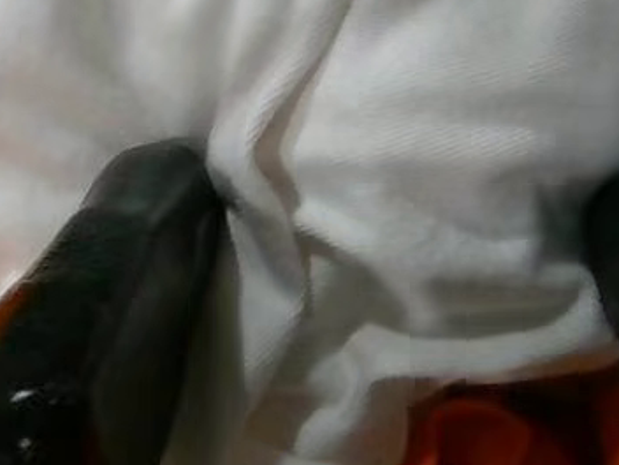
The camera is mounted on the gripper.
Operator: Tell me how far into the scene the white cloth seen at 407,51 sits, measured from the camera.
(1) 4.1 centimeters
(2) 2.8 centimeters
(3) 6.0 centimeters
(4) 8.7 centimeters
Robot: (4)
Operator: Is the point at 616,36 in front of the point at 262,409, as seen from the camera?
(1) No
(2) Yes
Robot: (2)
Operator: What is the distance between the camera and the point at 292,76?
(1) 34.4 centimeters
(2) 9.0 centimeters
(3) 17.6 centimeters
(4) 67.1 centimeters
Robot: (2)
